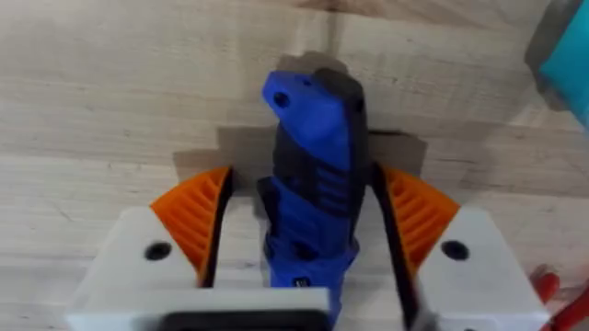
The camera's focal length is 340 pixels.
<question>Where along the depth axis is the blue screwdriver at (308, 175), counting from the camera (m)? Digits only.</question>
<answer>0.166</answer>
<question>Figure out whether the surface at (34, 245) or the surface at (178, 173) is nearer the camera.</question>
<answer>surface at (178, 173)</answer>
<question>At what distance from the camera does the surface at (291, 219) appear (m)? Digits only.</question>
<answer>0.176</answer>
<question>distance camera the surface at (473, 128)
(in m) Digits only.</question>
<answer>0.165</answer>
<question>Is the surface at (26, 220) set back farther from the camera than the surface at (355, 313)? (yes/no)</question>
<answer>No.</answer>
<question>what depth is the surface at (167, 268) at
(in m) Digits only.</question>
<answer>0.112</answer>
